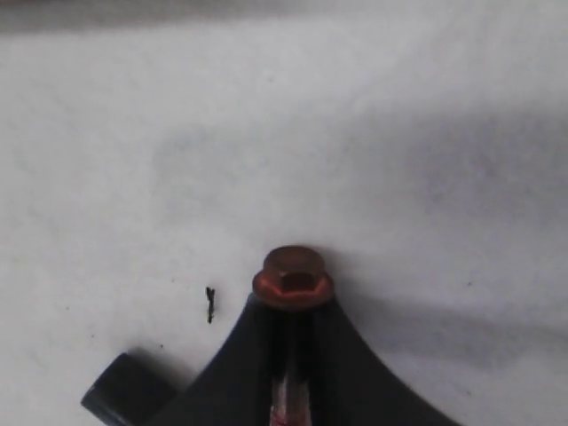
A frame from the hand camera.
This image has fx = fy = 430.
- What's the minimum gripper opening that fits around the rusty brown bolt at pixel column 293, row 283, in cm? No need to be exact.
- 2 cm
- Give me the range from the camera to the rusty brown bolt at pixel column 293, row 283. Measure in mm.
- 102 mm
